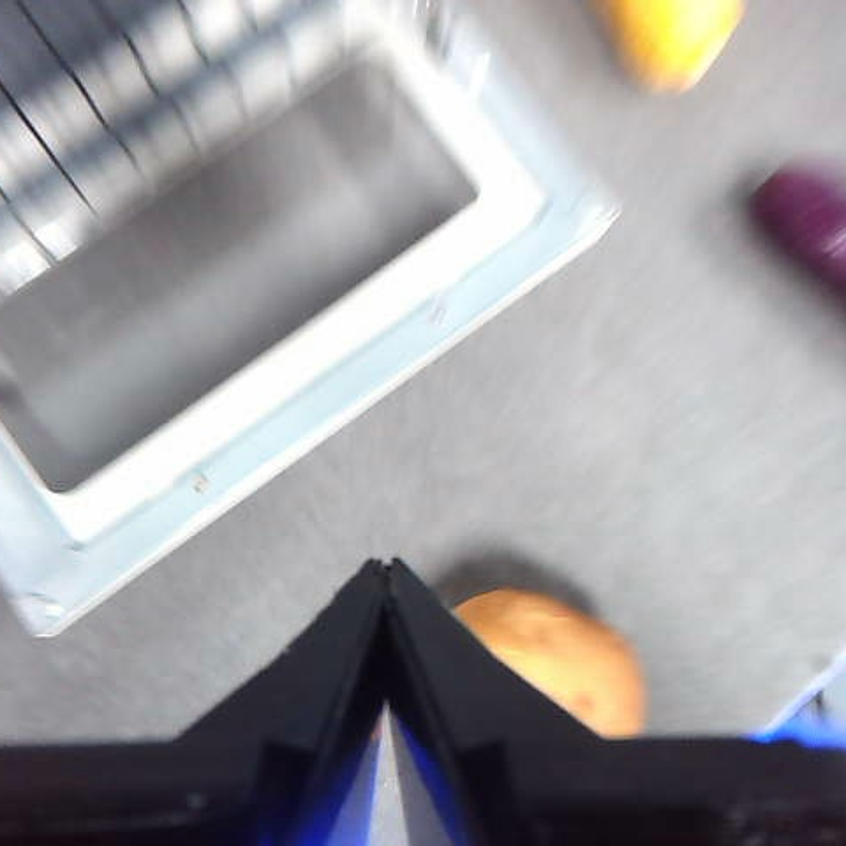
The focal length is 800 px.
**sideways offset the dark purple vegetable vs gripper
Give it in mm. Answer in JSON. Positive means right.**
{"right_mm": 198}

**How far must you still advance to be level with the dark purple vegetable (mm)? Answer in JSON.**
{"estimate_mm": 261}

